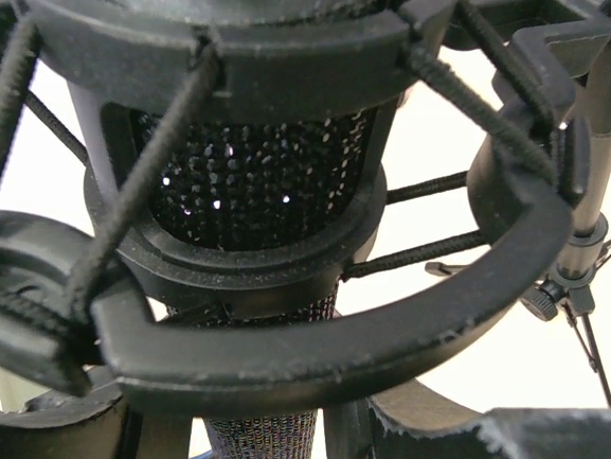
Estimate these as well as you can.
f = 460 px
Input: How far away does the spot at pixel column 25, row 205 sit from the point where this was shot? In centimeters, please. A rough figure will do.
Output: I'd say 54 cm.
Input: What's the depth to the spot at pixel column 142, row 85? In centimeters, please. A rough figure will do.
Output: About 5 cm.
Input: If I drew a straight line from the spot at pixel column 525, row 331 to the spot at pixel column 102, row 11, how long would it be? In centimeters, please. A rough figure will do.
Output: 36 cm or so.
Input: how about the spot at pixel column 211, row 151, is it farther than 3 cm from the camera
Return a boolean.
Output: true
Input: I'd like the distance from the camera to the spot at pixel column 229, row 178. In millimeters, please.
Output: It's roughly 69 mm from the lens.
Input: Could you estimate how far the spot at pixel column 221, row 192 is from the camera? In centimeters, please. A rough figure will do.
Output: Maybe 7 cm.
